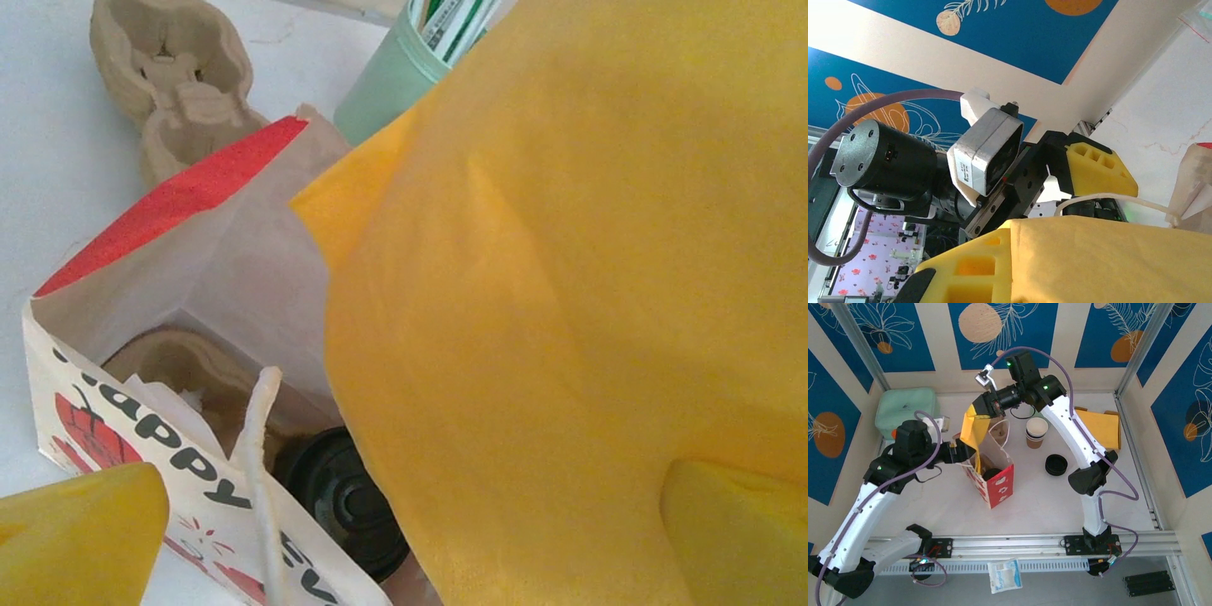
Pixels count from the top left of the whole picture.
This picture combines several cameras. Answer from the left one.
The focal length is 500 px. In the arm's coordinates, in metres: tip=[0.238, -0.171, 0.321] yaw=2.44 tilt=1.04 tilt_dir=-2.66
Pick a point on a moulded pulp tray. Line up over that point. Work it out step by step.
Moulded pulp tray: at (183, 366)
Where the gripper would land: (303, 509)
Gap right in the image ≈ -0.013 m
Gap up in the image ≈ 0.107 m
Image right, in the arm's axes = (cos(yaw), sin(yaw)) = (cos(2.44), sin(2.44)) = (-0.764, 0.645)
Image up, in the arm's axes = (-sin(yaw), cos(yaw)) = (-0.645, -0.764)
Move = gap right × image right + gap up × image up = -0.013 × (-0.764, 0.645) + 0.107 × (-0.645, -0.764) = (-0.059, -0.090) m
Target = tip + move = (0.238, -0.171) + (-0.059, -0.090) = (0.179, -0.261) m
Length of the move = √((-0.059)² + (-0.090)²) = 0.108 m
Lined up before moving (within 0.02 m)? 0.108 ≥ 0.02, so no
